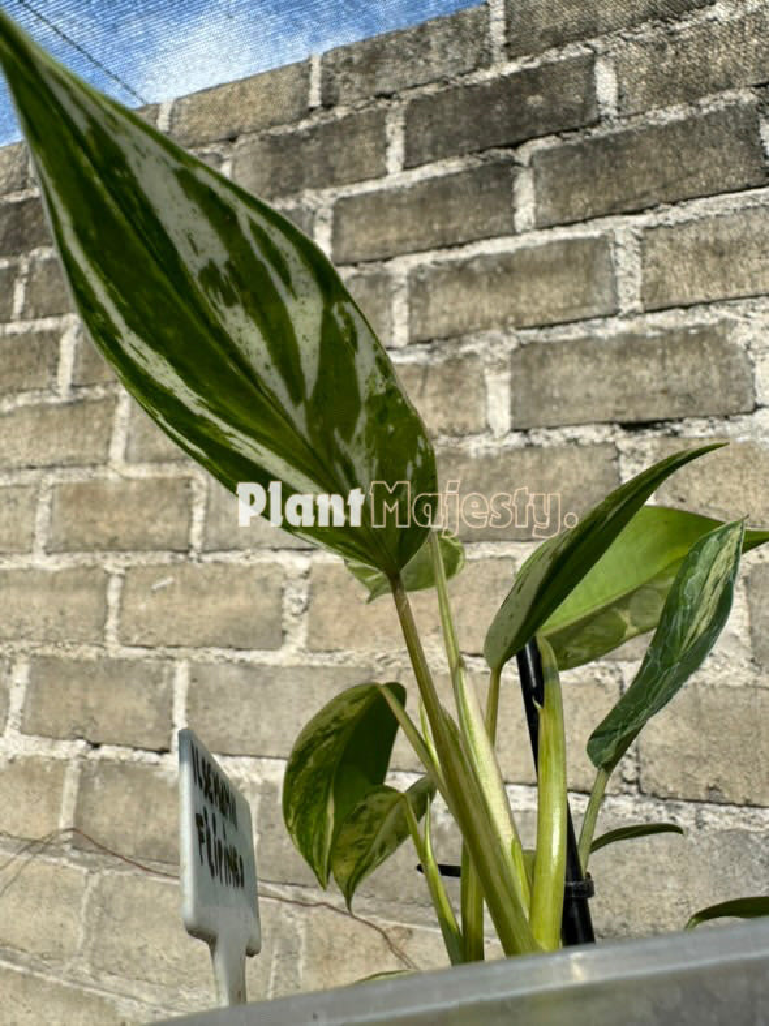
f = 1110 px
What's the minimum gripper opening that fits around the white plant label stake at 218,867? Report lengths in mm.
20 mm

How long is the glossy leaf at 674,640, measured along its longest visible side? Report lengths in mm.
90 mm

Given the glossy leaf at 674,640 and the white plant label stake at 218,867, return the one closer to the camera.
The white plant label stake

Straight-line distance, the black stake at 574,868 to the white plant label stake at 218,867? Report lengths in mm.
122 mm

